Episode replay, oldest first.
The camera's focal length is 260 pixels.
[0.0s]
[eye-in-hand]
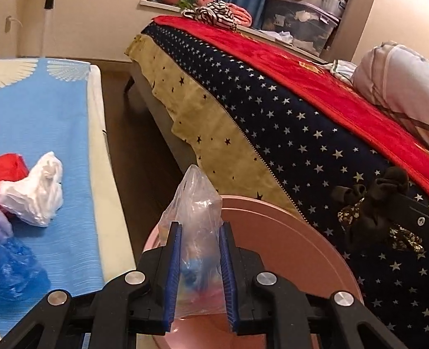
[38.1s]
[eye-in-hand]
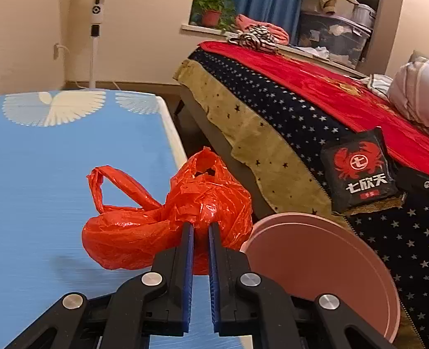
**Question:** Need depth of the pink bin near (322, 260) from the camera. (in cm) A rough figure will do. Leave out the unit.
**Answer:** 39

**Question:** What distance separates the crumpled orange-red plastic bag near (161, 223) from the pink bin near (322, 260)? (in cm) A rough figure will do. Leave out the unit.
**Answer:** 35

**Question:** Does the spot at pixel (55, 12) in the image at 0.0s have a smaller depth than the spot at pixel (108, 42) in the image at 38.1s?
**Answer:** yes

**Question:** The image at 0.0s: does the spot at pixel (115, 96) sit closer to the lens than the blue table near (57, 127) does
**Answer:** no

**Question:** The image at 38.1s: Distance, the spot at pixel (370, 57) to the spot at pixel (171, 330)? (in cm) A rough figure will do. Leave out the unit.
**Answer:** 284

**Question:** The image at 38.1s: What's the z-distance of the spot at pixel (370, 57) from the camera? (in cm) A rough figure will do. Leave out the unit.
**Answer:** 205

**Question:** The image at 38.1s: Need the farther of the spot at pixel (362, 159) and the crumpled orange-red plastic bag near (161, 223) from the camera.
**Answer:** spot at pixel (362, 159)

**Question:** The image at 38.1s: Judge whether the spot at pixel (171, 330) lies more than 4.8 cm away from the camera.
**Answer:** yes

